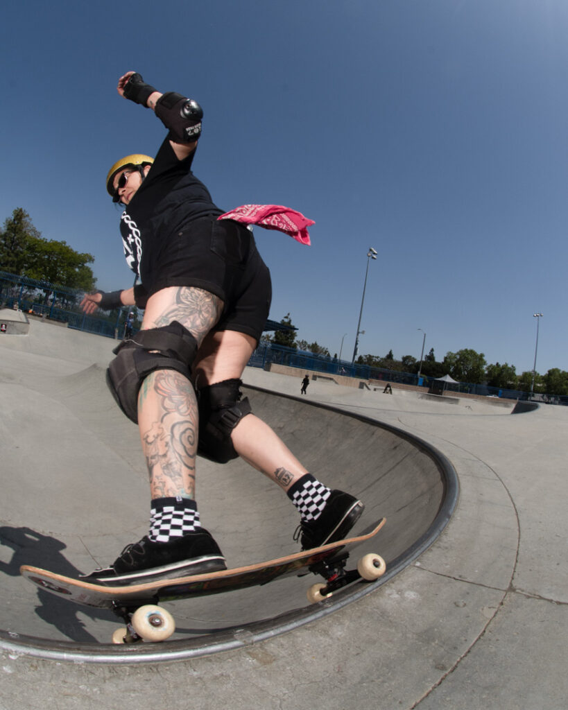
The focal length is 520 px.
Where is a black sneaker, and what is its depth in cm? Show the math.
Position in the image: (161, 560)
Edge pixels: (80, 577), (218, 549)
Apparent span = sqrt((218 - 80)^2 + (577 - 549)^2) = 141 px
Actual span ≈ 29.2 cm
Depth = focal length * actual span / apparent span = 520 * 29.2 / 141 = 107.7 cm
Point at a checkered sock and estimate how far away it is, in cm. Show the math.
Position in the image: (173, 518)
Edge pixels: (148, 534), (197, 506)
Apparent span = sqrt((197 - 148)^2 + (534 - 506)^2) = 56 px
Actual span ≈ 11.8 cm
Depth = focal length * actual span / apparent span = 520 * 11.8 / 56 = 109.6 cm
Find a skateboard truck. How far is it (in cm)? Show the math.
Position in the image: (342, 574)
Edge pixels: (307, 590), (383, 560)
Apparent span = sqrt((383 - 307)^2 + (590 - 560)^2) = 82 px
Actual span ≈ 20.8 cm
Depth = focal length * actual span / apparent span = 520 * 20.8 / 82 = 131.9 cm
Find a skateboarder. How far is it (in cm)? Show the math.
Position in the image: (192, 352)
Edge pixels: (139, 75), (225, 565)
Apparent span = sqrt((225 - 139)^2 + (565 - 75)^2) = 497 px
Actual span ≈ 135.5 cm
Depth = focal length * actual span / apparent span = 520 * 135.5 / 497 = 141.8 cm
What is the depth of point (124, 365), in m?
1.253
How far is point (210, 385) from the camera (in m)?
1.583
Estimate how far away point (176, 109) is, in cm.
142.4
